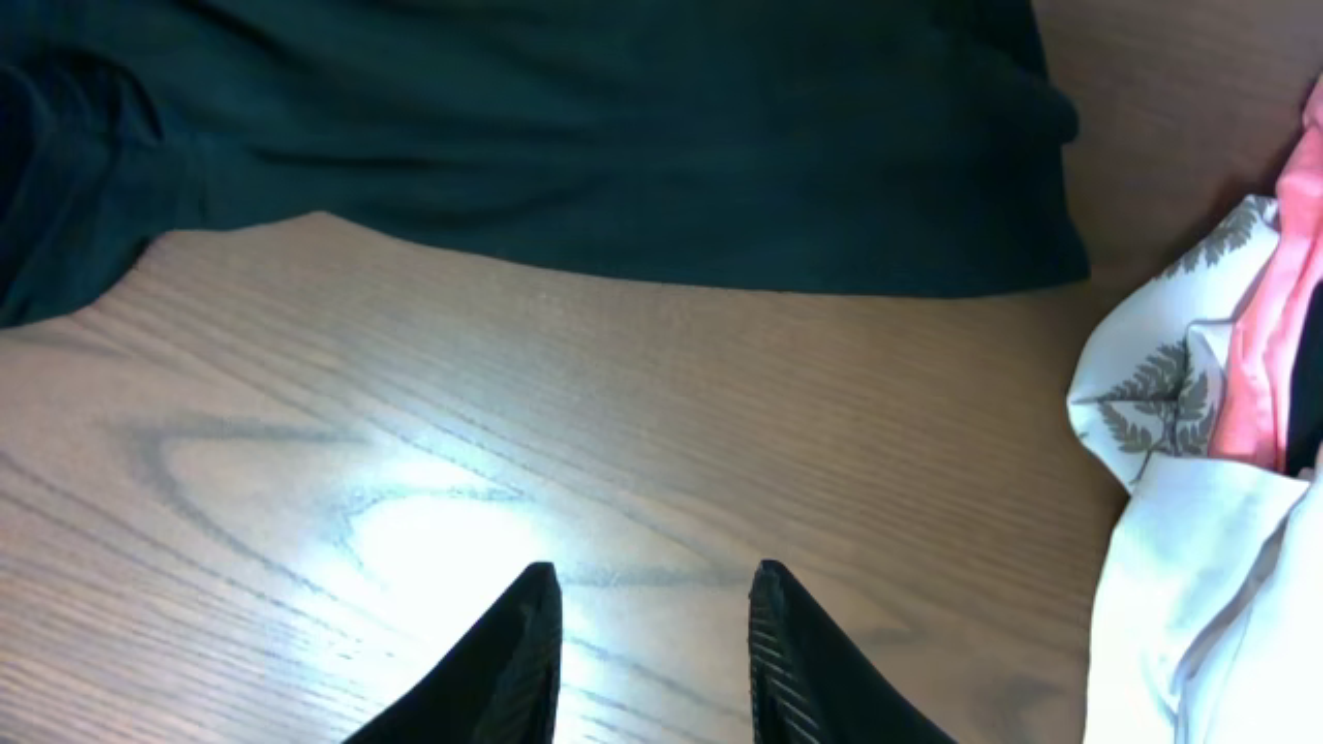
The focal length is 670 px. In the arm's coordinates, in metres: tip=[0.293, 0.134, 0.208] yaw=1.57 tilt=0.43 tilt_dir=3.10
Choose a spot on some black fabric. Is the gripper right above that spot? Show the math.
Black fabric: pixel (792, 145)
Going straight down, the gripper lands at: (649, 445)
Offset right in the image ≈ 0.065 m
Offset up in the image ≈ 0.138 m
Image right, in the arm's axes = (cos(yaw), sin(yaw)) = (cos(1.57), sin(1.57)) = (0.001, 1.000)
Image up, in the arm's axes = (-sin(yaw), cos(yaw)) = (-1.000, 0.001)
Move = offset right * image right + offset up * image up = 0.065 * (0.001, 1.000) + 0.138 * (-1.000, 0.001) = (-0.138, 0.065) m
Target = tip + move = (0.293, 0.134) + (-0.138, 0.065) = (0.155, 0.199) m
Distance to move = sqrt((-0.138)^2 + 0.065^2) = 0.153 m
Lined up (within 0.02 m)? 0.153 >= 0.02, so no
